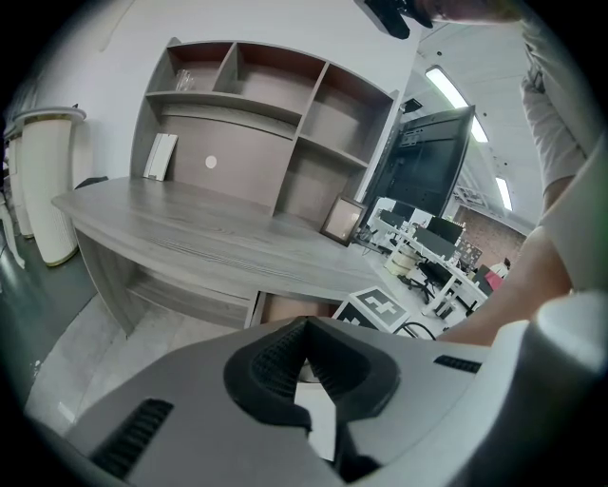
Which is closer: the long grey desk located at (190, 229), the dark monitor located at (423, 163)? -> The long grey desk.
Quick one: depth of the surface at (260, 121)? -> 42.8 cm.
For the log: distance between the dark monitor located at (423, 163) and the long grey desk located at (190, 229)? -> 112.5 cm.
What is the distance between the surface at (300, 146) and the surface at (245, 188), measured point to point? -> 27.8 cm.
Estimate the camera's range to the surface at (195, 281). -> 15.8 cm.
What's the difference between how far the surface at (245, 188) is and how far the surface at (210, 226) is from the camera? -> 27.3 cm.
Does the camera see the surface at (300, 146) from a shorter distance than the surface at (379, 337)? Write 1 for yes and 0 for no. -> 0
